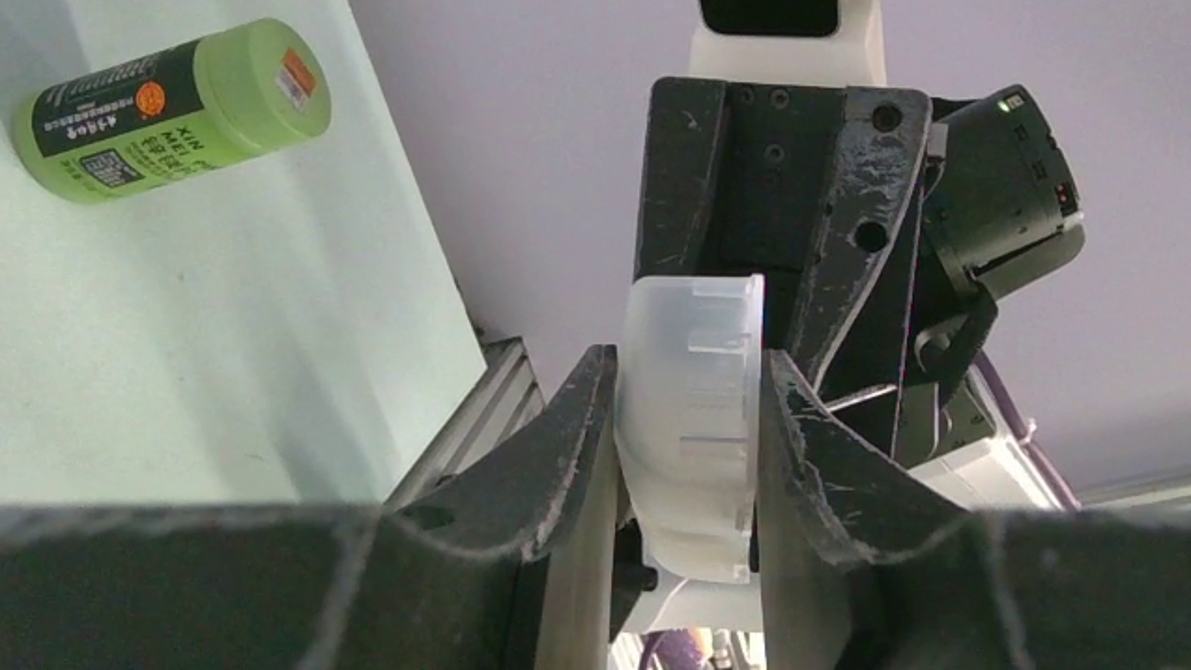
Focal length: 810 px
Q: gripper aperture needed for the green bottle in cm?
A: Probably around 4.7 cm.
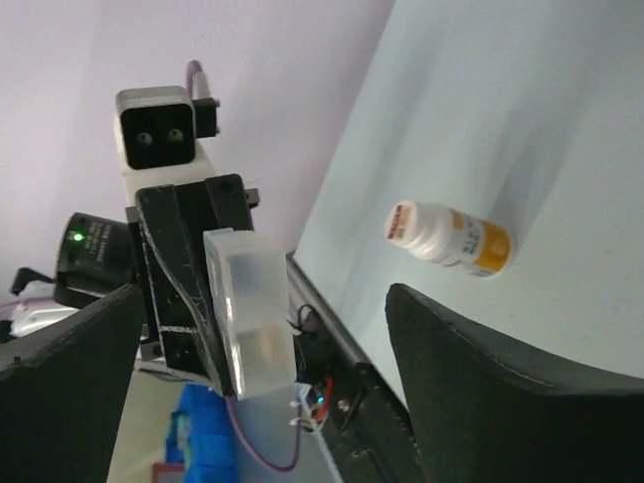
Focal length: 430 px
Q: gripper aperture needed for the white pill bottle in cm?
A: Probably around 4.6 cm.
